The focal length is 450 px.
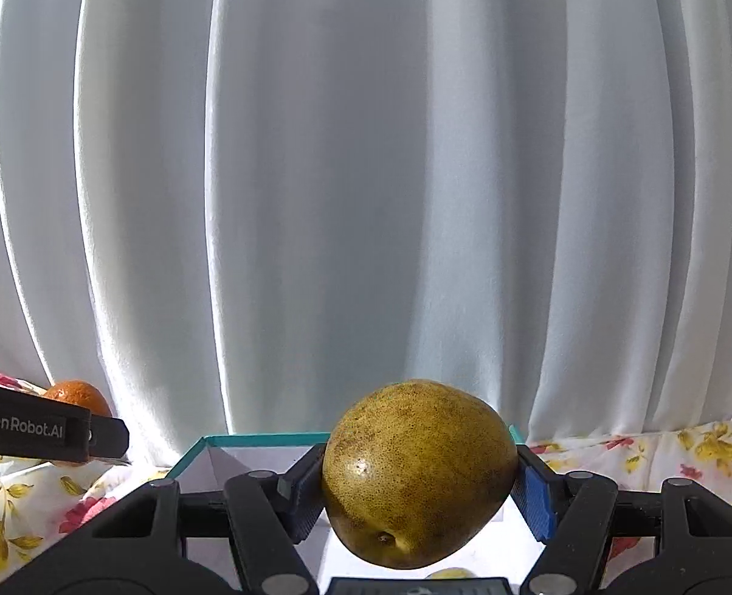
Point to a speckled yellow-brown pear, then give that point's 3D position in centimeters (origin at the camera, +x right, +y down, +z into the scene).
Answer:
[419,473], at (1.2, 4.0, 9.7)

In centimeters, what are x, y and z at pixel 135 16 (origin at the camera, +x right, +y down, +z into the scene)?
(-24.7, -29.5, 35.9)

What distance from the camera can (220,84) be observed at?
1.210 feet

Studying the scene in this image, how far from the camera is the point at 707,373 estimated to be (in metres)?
0.433

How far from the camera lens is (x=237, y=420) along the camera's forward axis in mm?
472

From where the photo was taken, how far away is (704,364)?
42.9cm

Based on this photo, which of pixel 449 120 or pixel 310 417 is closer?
pixel 449 120

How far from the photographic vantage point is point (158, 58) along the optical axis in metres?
0.381

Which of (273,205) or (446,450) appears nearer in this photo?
(446,450)

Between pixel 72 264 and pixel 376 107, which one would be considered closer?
pixel 376 107

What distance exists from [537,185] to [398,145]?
0.137 m

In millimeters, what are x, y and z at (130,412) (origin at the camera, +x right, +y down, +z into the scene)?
(-299, 135, 500)

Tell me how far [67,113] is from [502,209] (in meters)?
0.492

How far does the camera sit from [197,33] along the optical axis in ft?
1.242

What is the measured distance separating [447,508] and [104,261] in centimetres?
45.6

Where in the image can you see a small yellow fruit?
[451,574]

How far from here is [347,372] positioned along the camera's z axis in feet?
1.543

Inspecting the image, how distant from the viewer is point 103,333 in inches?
18.33

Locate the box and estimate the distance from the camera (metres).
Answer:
[243,440], 0.383 metres

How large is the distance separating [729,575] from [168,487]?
105 millimetres
